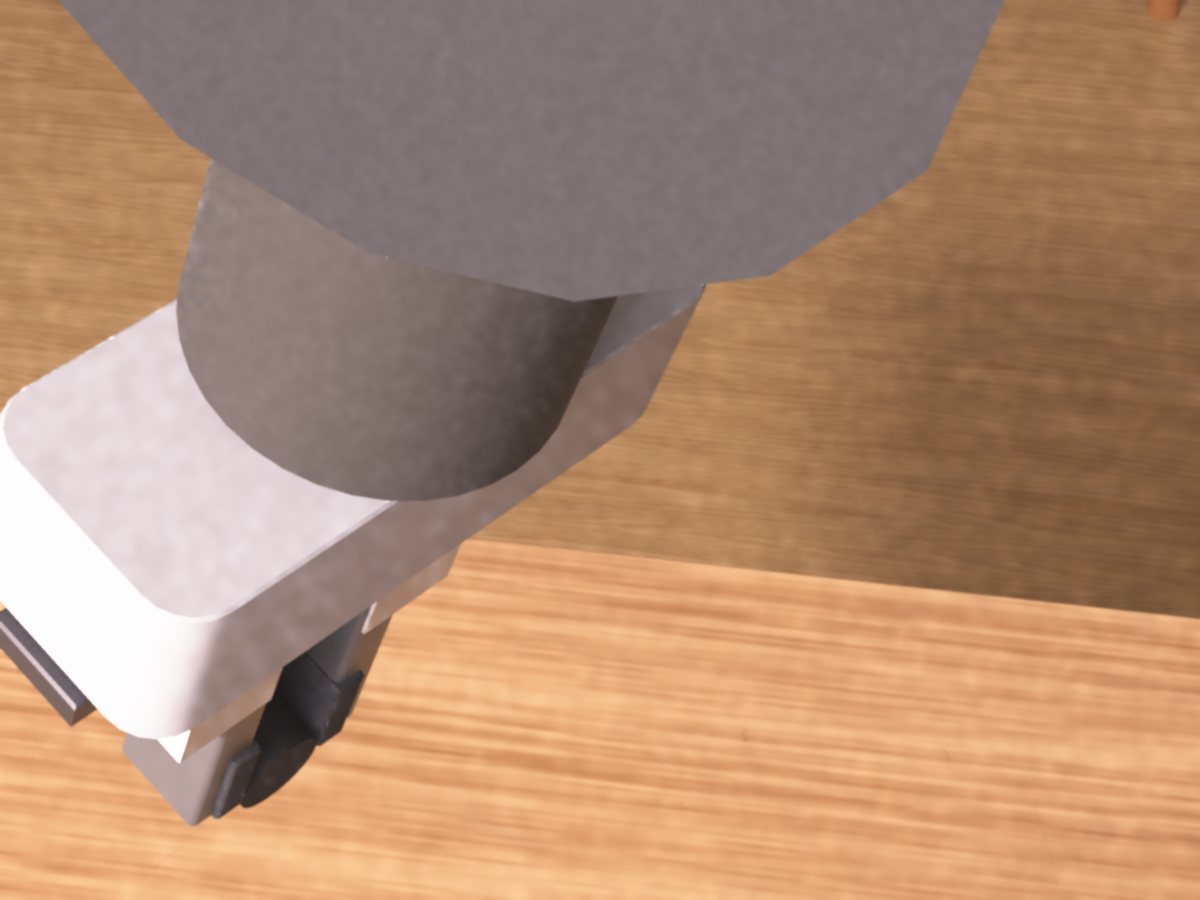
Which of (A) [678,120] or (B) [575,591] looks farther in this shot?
(B) [575,591]

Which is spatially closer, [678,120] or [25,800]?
[678,120]

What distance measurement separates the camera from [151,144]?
2274 mm

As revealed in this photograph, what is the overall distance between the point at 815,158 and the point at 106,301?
74.91 inches

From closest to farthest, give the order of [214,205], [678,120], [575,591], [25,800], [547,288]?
[678,120]
[547,288]
[214,205]
[25,800]
[575,591]

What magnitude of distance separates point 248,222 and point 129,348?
0.147 feet

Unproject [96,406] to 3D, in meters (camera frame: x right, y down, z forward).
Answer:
(-0.072, -0.006, 0.409)

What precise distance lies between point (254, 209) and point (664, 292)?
9.1cm

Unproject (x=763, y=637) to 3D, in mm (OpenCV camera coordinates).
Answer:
(53, 61, 932)

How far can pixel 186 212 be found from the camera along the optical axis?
2219 mm

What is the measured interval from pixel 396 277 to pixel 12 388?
5.781ft

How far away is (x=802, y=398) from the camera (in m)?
2.085

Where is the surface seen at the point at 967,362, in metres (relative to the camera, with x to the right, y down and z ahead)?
(0.270, -0.064, 2.112)

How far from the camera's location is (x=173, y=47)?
306 millimetres

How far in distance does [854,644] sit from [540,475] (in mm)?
483

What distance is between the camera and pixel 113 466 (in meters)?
0.404

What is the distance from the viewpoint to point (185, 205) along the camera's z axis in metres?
2.224

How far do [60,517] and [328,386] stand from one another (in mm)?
43

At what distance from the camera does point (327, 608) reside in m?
0.428

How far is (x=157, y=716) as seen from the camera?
0.415 metres

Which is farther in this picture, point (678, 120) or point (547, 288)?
point (547, 288)

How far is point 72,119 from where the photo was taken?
229.5 cm

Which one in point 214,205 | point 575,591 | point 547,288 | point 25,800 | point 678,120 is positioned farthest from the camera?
point 575,591
